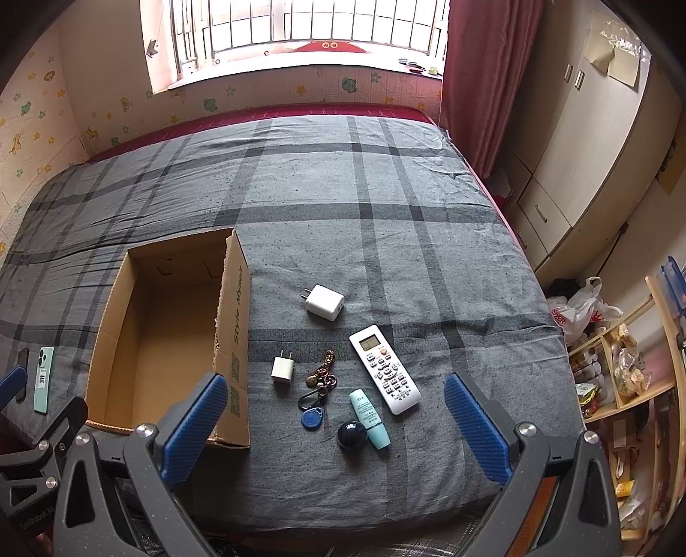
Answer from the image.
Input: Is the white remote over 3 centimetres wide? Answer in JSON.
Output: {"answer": true}
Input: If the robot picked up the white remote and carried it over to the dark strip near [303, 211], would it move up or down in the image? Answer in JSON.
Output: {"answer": "up"}
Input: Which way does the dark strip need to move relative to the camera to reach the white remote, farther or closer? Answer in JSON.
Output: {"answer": "closer"}
